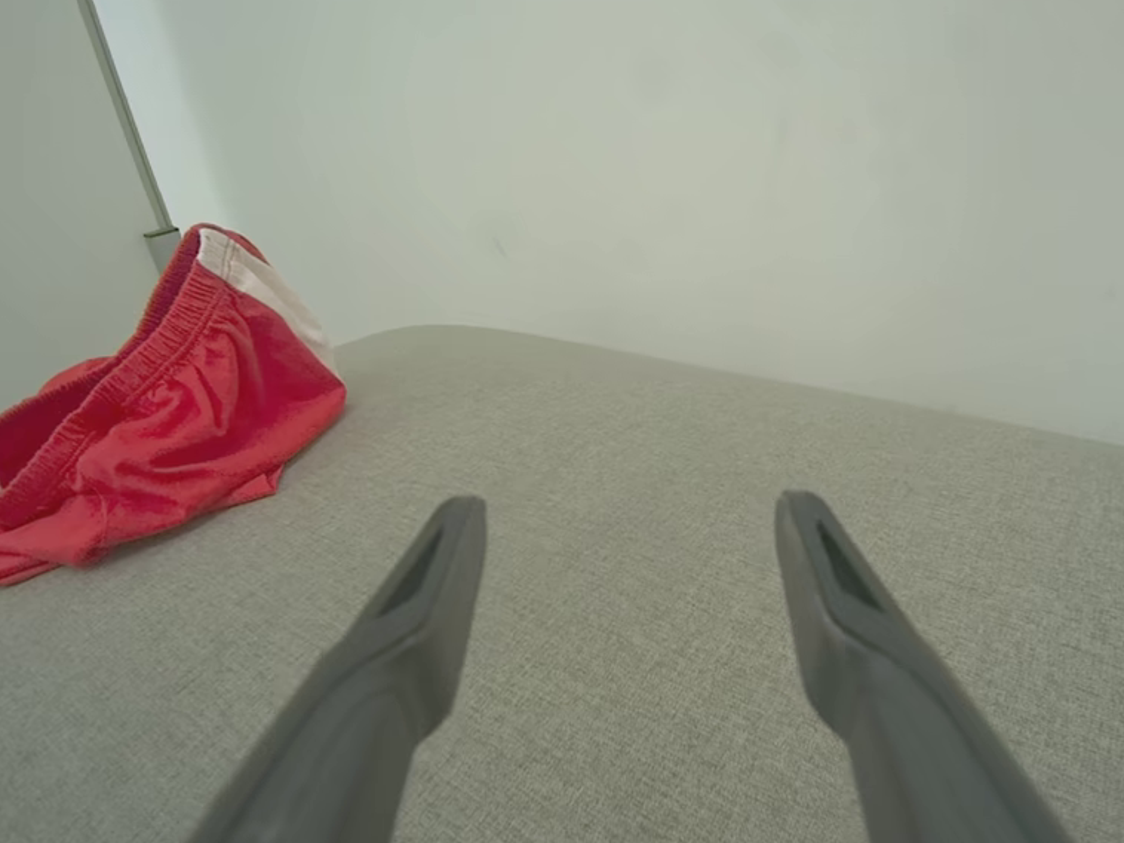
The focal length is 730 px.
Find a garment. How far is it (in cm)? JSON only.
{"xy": [135, 425], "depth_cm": 34.5}
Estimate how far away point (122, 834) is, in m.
0.219
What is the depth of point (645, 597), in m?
0.271
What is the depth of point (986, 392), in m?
0.543
